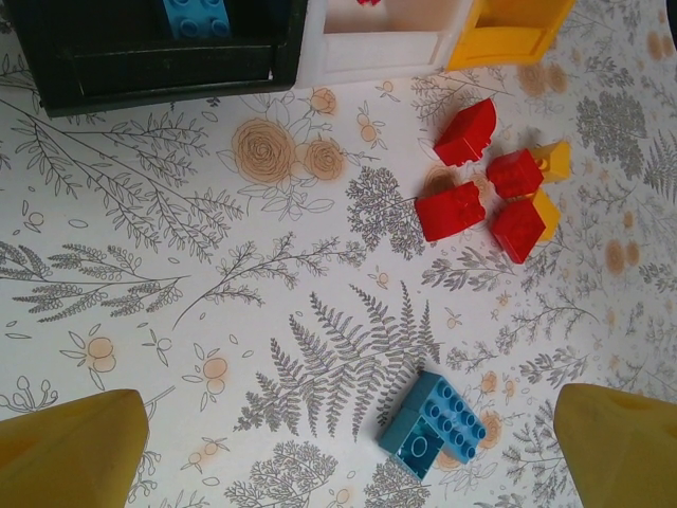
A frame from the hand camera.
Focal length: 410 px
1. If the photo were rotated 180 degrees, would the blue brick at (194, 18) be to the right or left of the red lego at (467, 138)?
right
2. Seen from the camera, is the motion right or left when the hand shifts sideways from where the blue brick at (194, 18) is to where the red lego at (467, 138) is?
right
